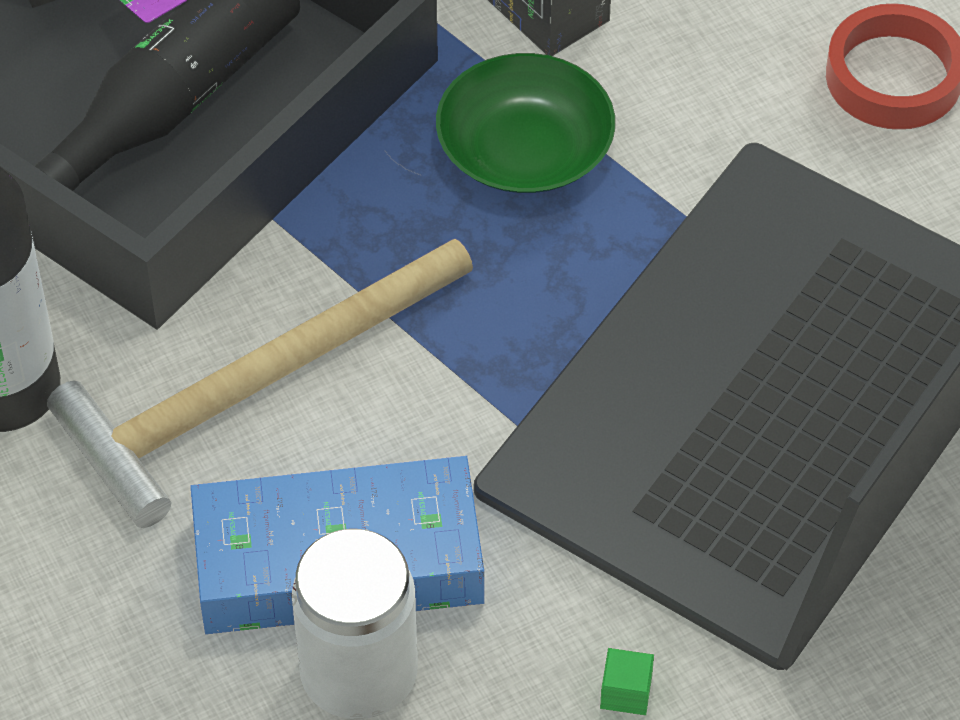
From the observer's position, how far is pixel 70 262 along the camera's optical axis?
1999mm

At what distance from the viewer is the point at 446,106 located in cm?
206.3

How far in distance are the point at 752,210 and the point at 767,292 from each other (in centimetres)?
7.0

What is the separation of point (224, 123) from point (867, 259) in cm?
45.7

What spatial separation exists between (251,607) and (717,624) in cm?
28.7

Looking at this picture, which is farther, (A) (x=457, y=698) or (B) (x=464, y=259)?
(B) (x=464, y=259)

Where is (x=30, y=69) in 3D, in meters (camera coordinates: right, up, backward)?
(-0.319, 0.206, -2.110)

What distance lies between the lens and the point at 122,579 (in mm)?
1872

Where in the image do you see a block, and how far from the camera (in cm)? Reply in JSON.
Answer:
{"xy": [627, 681], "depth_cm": 179.7}

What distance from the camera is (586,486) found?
1897 millimetres

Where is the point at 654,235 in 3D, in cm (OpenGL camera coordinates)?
(11.9, 8.5, -202.7)

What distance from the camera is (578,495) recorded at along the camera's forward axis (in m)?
1.893

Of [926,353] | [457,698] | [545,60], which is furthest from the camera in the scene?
[545,60]

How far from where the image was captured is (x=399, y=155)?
6.784 ft

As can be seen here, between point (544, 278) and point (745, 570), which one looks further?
point (544, 278)

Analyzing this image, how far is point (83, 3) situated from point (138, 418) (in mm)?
382

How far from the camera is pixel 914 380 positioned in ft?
6.377

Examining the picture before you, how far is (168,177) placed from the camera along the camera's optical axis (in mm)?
2053

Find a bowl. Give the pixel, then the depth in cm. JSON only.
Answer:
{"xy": [525, 122], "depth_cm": 207.9}
